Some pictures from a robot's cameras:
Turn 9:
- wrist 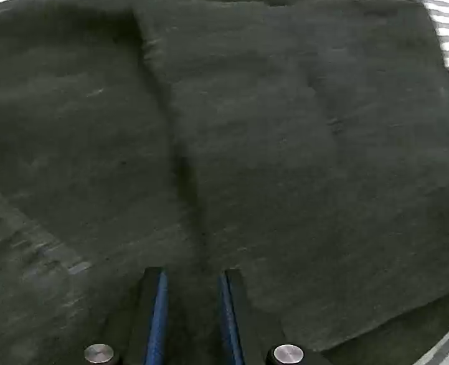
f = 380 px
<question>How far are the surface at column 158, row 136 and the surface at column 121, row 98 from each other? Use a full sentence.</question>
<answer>The surface at column 158, row 136 and the surface at column 121, row 98 sit about 0.8 in from each other.</answer>
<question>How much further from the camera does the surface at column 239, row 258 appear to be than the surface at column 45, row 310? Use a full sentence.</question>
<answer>The depth gap between the surface at column 45, row 310 and the farther surface at column 239, row 258 is 1.0 in.</answer>
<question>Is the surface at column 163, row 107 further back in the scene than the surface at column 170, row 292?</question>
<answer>yes</answer>
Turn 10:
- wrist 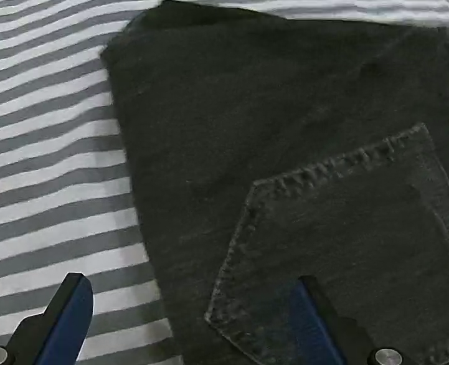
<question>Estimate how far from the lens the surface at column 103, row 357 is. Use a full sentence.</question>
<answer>Along the camera's viewing axis, the surface at column 103, row 357 is 5.3 in out.</answer>
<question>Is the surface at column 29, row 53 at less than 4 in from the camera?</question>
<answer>no</answer>
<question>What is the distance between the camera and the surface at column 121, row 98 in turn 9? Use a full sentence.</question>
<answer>The image puts the surface at column 121, row 98 in turn 9 at a depth of 5.2 in.</answer>
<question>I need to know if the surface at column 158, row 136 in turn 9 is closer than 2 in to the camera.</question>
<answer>no</answer>
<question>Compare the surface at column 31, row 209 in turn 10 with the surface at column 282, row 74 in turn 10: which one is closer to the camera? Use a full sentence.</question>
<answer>Of the surface at column 31, row 209 in turn 10 and the surface at column 282, row 74 in turn 10, the shallower in depth is the surface at column 31, row 209 in turn 10.</answer>
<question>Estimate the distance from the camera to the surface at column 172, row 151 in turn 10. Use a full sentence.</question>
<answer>Judging by eye, the surface at column 172, row 151 in turn 10 is 6.9 in from the camera.</answer>
